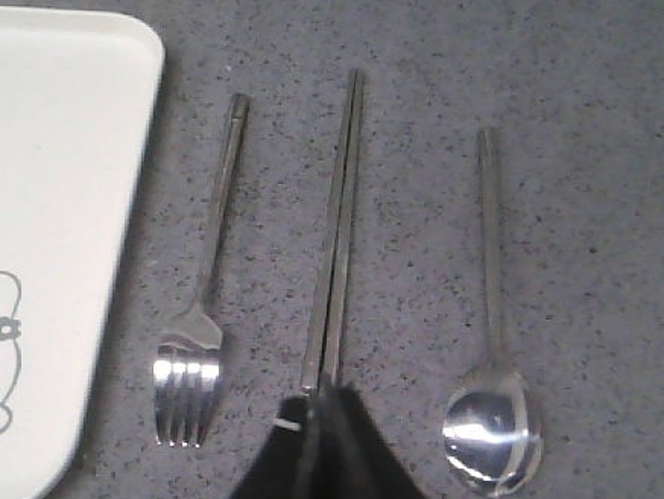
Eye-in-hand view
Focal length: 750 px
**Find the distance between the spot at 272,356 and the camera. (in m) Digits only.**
0.298

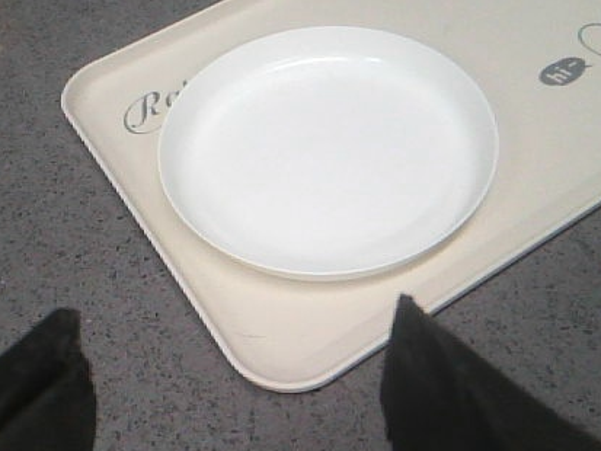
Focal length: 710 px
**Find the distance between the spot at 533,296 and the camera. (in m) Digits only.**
0.349

